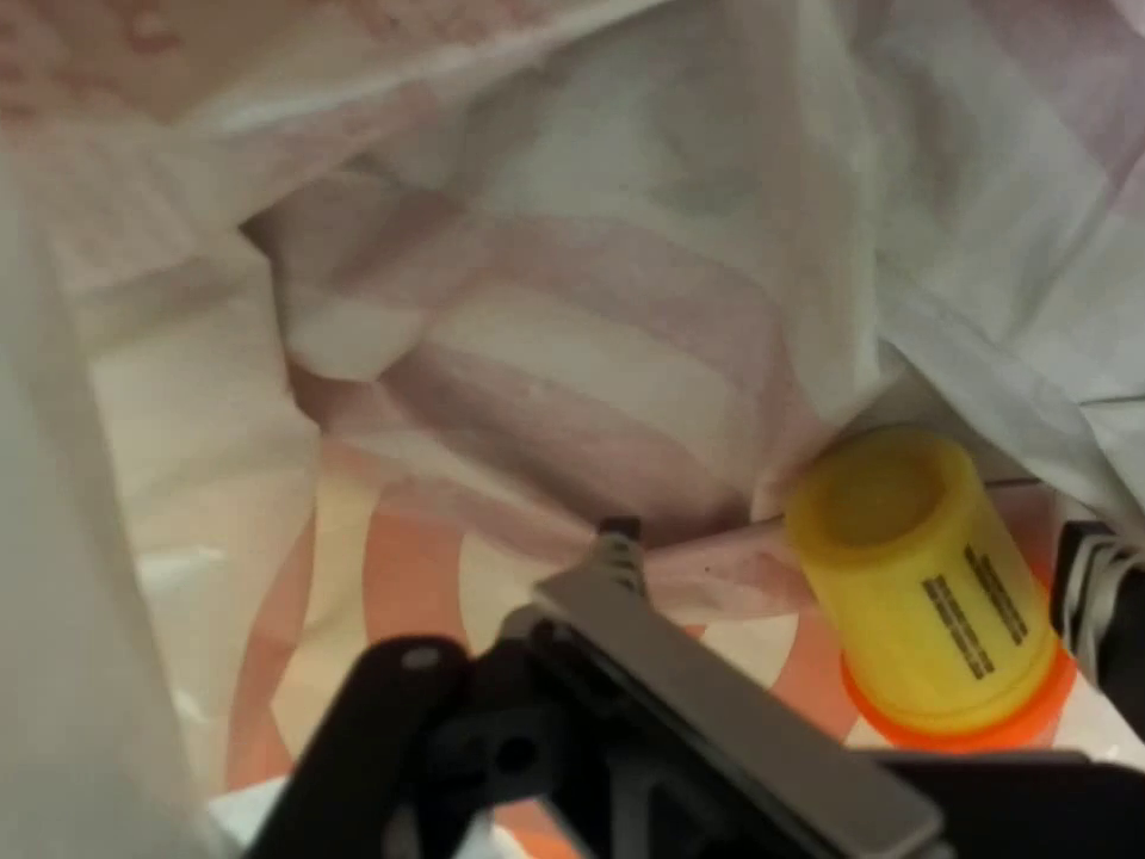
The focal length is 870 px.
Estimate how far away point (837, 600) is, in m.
0.170
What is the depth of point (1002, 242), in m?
0.143
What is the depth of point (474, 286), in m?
0.155
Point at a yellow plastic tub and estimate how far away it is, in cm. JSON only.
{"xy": [918, 586], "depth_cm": 16.2}
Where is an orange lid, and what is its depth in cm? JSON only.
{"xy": [1035, 702], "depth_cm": 17.3}
